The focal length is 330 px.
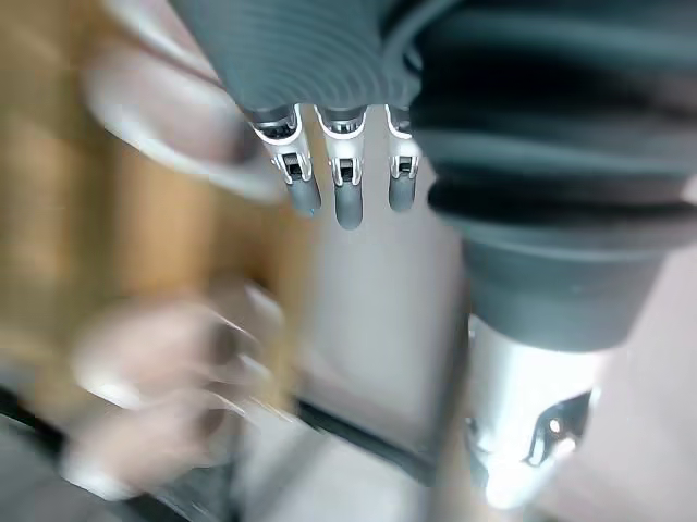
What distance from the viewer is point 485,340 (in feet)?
0.254

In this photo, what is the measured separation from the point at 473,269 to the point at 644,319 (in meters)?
0.483

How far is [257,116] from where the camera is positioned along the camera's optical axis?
94 millimetres

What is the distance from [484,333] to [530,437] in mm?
57

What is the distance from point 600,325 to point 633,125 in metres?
0.039

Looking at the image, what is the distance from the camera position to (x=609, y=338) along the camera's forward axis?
0.256 ft

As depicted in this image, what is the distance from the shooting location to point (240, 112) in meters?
0.368

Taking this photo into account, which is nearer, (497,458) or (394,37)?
(394,37)

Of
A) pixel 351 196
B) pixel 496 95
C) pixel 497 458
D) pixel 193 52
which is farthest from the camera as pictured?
pixel 193 52

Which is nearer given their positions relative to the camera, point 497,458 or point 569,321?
point 569,321

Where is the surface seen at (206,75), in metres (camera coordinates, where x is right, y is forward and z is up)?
(-0.149, 0.325, 0.191)

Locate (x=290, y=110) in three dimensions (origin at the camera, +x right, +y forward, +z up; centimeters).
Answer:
(-1.8, 8.9, 4.3)

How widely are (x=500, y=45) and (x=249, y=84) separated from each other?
5.3 cm

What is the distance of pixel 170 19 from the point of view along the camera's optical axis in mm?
281

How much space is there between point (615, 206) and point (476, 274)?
0.026 m

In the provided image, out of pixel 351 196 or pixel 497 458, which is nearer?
pixel 497 458

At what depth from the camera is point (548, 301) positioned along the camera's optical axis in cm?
6.3

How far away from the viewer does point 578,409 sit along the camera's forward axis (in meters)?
0.110

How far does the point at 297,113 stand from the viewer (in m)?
0.097

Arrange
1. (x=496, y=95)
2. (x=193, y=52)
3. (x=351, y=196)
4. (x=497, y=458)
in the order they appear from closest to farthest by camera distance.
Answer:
(x=496, y=95) → (x=497, y=458) → (x=351, y=196) → (x=193, y=52)

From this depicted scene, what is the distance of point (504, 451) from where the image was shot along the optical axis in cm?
11.4

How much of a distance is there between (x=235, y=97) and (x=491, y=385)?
96 millimetres

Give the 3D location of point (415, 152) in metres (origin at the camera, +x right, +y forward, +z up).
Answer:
(0.023, 0.133, 0.047)
